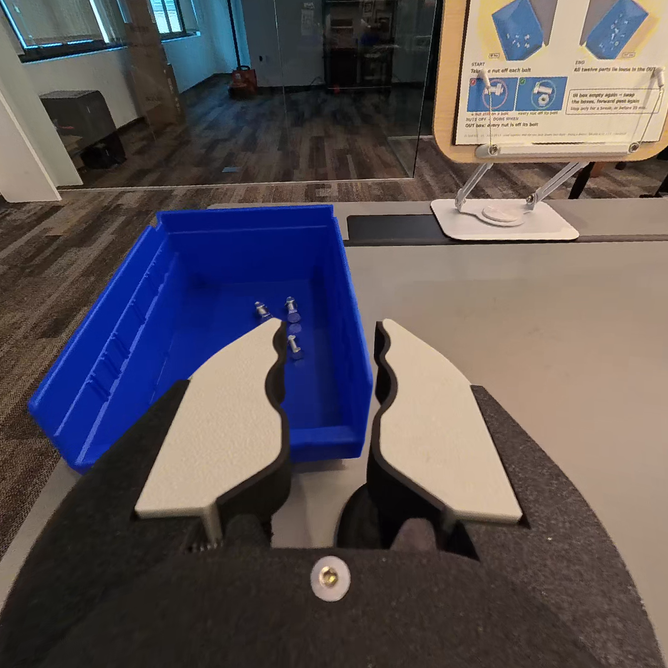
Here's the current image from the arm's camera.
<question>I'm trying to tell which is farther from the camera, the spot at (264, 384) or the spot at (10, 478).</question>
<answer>The spot at (10, 478).</answer>
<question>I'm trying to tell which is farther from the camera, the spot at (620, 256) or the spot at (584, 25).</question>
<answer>The spot at (620, 256).</answer>
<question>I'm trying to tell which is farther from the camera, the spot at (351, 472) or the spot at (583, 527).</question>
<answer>The spot at (351, 472).</answer>
